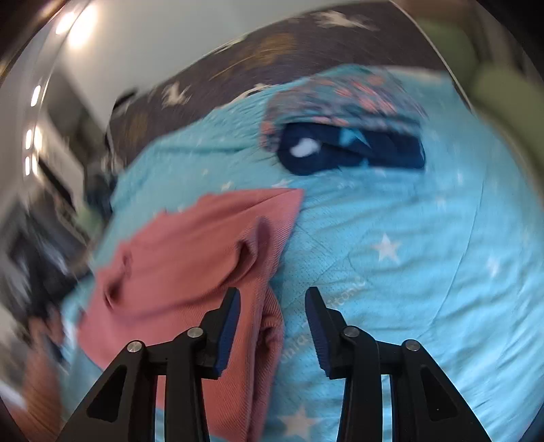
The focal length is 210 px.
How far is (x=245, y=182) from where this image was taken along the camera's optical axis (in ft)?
1.039

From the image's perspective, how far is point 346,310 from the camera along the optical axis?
0.459 ft

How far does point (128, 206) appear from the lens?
30.45 inches

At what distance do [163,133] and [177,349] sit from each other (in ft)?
4.056

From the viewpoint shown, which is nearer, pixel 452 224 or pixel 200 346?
pixel 200 346

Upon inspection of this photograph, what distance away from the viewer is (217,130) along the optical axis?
67.4cm

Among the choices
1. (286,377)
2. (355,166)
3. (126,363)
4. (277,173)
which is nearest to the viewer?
(126,363)

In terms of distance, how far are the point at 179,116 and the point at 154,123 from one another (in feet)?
0.761

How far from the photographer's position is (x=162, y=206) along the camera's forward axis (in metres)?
0.477

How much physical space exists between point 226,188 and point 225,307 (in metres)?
0.275

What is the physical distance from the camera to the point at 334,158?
249 millimetres

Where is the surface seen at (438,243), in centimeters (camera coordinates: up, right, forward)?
(-0.4, 15.3, 15.2)

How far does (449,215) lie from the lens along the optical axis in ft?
0.554

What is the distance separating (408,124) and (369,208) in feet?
0.382

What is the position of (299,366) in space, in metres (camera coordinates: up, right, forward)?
(-0.087, 0.017, 0.125)

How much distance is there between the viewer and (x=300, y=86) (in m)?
0.208

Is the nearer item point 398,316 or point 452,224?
point 398,316
